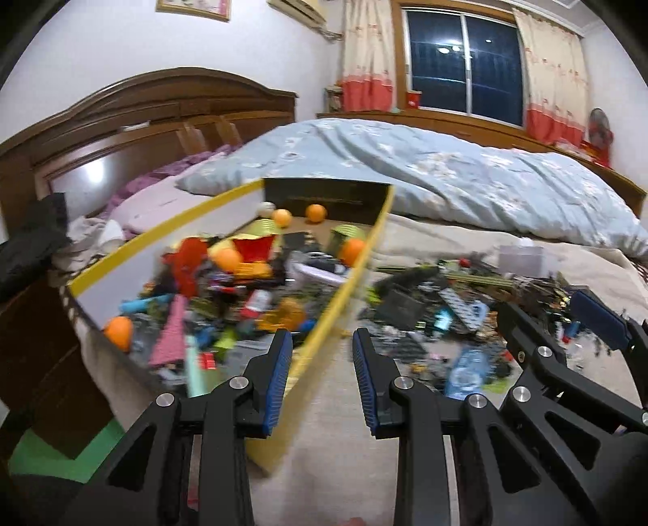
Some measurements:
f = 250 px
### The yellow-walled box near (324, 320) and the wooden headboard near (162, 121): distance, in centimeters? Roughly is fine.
Estimated: 122 cm.

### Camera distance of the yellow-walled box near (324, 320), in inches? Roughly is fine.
Close to 6 in.

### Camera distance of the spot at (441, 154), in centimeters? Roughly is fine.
Roughly 62 cm.

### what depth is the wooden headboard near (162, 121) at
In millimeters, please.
Roughly 806 mm from the viewpoint.

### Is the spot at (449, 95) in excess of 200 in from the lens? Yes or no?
no

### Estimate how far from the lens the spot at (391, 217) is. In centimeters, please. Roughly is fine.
It's about 54 cm away.

